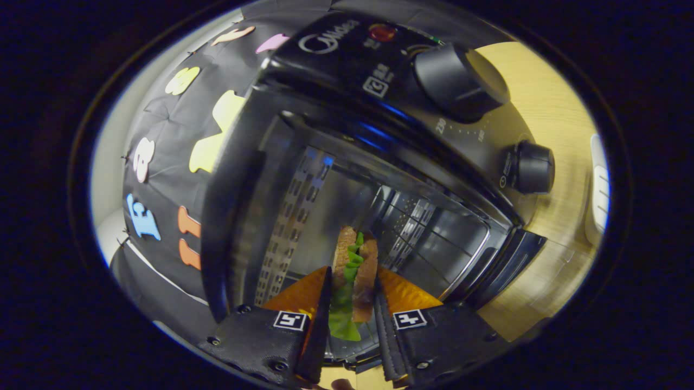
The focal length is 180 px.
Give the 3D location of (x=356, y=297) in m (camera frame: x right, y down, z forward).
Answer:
(0.006, 0.076, 0.101)

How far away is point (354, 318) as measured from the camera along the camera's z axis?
0.10 metres

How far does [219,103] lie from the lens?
40.2 cm

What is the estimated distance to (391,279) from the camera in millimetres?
111

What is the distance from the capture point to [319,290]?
9.6 centimetres

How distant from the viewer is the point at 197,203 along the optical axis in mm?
446

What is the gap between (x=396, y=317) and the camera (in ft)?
0.20

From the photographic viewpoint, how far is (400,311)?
6.7cm

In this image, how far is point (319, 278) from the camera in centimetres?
11.5

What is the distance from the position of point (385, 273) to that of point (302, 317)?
0.272 ft

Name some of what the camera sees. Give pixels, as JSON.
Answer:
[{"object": "white tray", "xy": [599, 189]}]

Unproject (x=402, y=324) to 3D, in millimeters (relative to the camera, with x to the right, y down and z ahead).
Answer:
(22, 59, 52)
